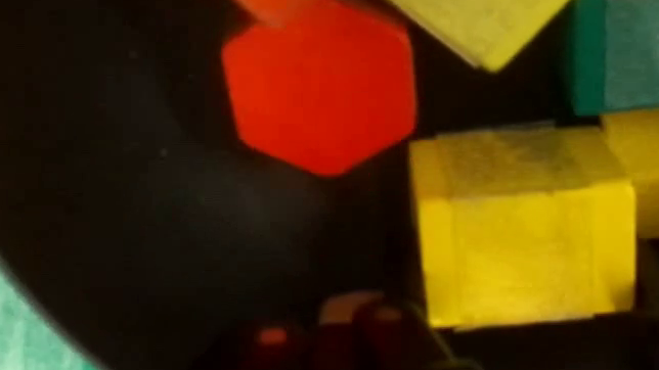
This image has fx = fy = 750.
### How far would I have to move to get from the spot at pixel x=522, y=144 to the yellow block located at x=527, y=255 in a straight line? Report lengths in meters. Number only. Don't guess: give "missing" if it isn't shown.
0.025

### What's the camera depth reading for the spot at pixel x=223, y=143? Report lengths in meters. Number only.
0.163

